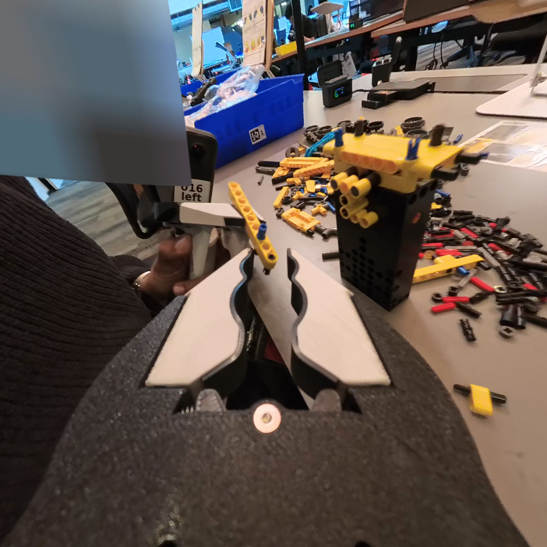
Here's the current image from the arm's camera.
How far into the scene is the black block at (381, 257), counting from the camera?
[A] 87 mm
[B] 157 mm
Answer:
[B] 157 mm
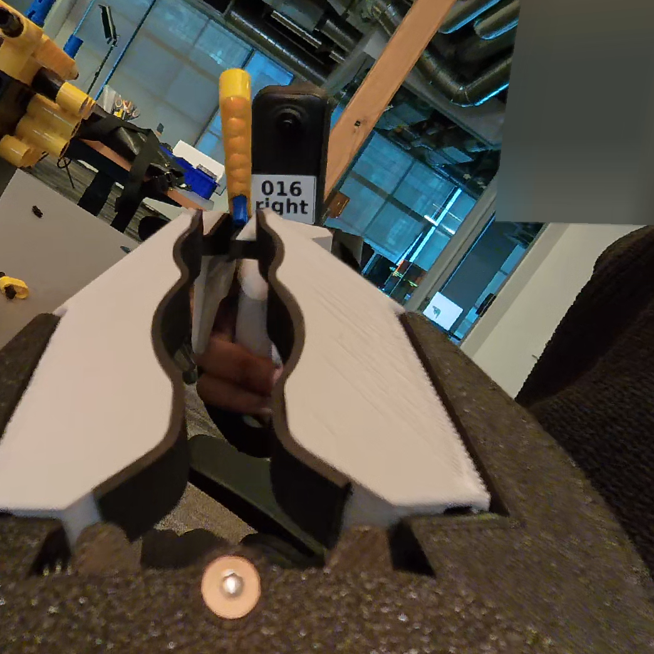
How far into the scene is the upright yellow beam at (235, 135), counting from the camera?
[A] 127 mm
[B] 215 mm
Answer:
[A] 127 mm
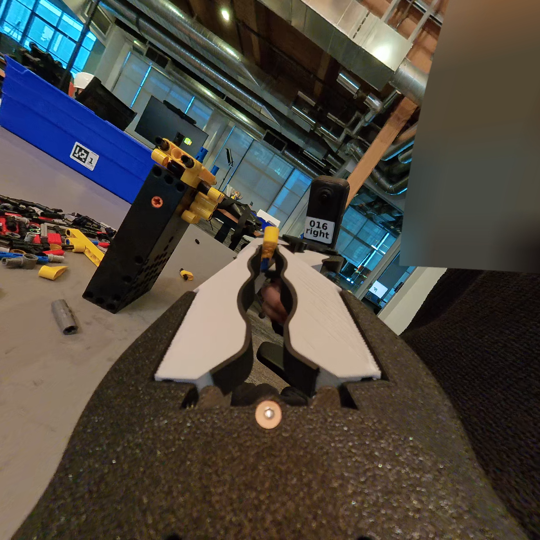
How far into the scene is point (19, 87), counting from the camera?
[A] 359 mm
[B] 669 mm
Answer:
[A] 359 mm
